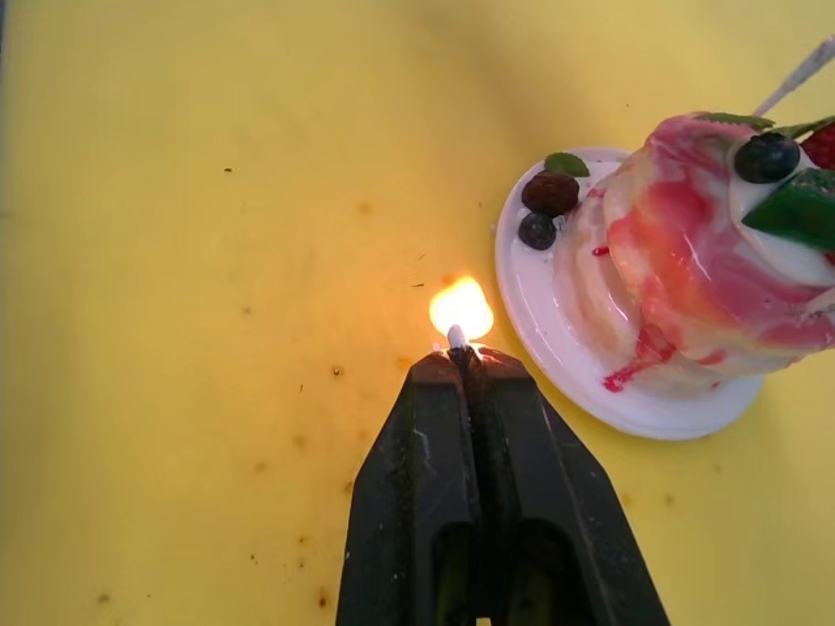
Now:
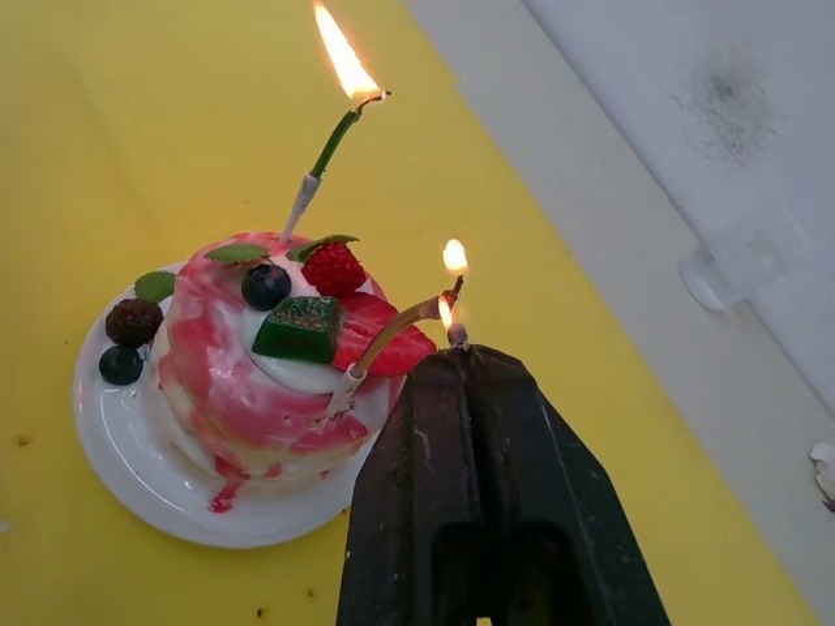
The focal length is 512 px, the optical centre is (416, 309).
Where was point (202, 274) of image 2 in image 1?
[679, 140]
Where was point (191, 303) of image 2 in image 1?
[670, 166]
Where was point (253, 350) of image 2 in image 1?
[744, 222]
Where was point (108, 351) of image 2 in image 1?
[530, 215]
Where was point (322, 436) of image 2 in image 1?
[799, 330]
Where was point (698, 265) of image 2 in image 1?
out of view
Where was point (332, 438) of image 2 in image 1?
[805, 336]
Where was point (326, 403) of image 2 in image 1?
[809, 297]
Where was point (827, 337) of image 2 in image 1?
out of view
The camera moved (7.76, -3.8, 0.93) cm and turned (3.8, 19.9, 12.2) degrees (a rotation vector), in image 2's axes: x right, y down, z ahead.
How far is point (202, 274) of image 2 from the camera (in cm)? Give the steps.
Match in image 1: (679, 140)
Lens distortion: small
Without the rotation = (679, 140) rotated by (-3.8, -19.9, -12.2) degrees = (447, 163)
Parallax in x = 447 - 202 = 245 px
Pixels from centre = 447 - 416 = 31 px
Depth = (focal length · move right - pixels from centre · move ahead) / parallax = (512 · 7.76 - 31 · 0.93) / 245 = (3973.12 - 28.83) / 245 = 3944.29 / 245 = 16.1 cm
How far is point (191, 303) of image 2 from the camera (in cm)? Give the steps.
Match in image 1: (670, 166)
Lens distortion: small
Without the rotation = (670, 166) rotated by (-3.8, -19.9, -12.2) degrees = (445, 186)
Parallax in x = 445 - 191 = 254 px
Pixels from centre = 445 - 416 = 29 px
Depth = (focal length · move right - pixels from centre · move ahead) / parallax = (512 · 7.76 - 29 · 0.93) / 254 = (3973.12 - 26.97) / 254 = 3946.15 / 254 = 15.5 cm
